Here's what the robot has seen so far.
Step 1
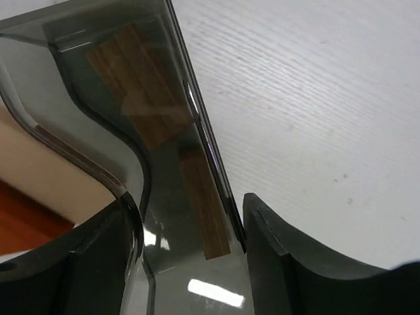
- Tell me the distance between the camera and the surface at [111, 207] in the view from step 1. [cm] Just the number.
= 12.2
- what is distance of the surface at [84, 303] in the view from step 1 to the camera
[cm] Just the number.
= 7.8
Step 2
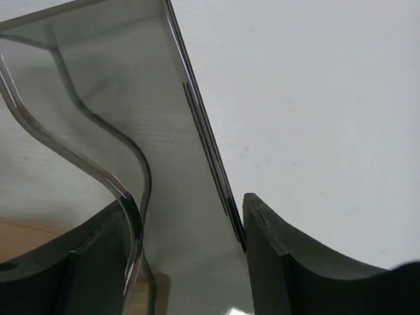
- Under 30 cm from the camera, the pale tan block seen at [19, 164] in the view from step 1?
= Yep
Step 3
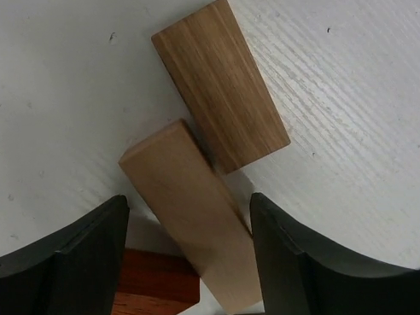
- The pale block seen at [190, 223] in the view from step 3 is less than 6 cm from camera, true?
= Nope
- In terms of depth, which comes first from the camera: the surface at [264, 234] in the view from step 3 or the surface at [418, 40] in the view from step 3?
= surface at [264, 234] in the view from step 3
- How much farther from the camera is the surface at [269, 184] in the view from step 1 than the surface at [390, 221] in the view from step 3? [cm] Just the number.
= 5.8
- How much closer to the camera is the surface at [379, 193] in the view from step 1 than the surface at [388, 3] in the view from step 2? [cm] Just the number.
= 16.1
